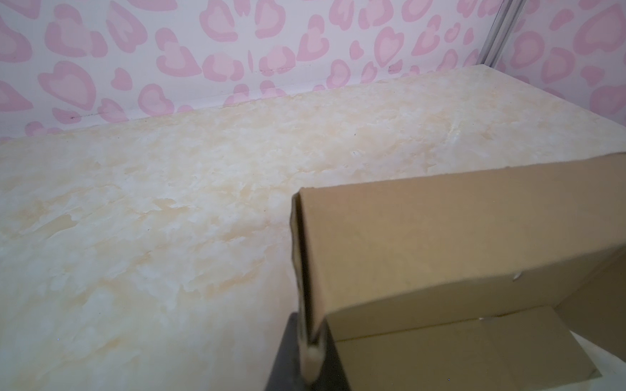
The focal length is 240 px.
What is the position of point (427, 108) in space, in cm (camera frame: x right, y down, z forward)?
(21.5, -15.4, 45.5)

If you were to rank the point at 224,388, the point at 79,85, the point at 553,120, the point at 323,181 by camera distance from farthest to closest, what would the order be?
1. the point at 553,120
2. the point at 79,85
3. the point at 323,181
4. the point at 224,388

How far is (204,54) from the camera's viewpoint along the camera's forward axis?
16.72 inches

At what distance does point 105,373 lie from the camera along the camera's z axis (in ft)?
0.59

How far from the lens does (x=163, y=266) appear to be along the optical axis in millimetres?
237

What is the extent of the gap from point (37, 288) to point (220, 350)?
0.19 metres

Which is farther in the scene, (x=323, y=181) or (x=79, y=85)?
(x=79, y=85)

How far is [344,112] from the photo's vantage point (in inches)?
17.49

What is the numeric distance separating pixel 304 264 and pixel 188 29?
0.47m

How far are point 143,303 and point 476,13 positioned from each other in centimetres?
79.6

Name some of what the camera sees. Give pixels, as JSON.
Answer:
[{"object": "box", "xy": [453, 235]}]

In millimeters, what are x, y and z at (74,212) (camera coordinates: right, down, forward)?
(-286, 19, 279)

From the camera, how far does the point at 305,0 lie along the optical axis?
42.5 centimetres

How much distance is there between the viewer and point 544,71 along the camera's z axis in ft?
1.79

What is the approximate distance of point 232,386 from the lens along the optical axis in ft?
0.58

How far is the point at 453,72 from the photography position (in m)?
0.57

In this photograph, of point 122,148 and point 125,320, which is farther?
point 122,148

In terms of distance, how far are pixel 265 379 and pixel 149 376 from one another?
0.09m
